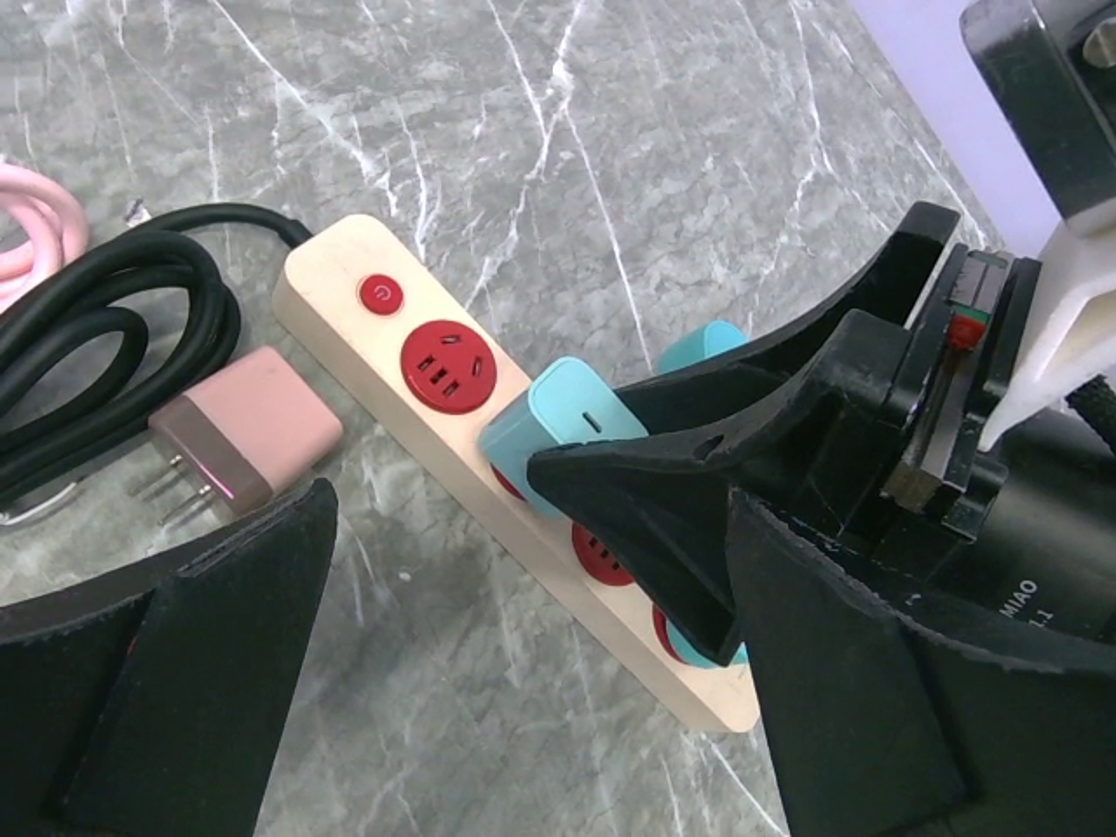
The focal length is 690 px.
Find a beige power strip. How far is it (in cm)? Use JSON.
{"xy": [326, 300], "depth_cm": 23.6}
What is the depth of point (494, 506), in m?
0.26
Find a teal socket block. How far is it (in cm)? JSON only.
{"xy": [567, 408], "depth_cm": 20.6}
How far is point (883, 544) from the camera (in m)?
0.12
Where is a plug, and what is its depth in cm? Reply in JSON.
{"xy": [250, 428], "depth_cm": 21.2}
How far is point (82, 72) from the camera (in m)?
0.25
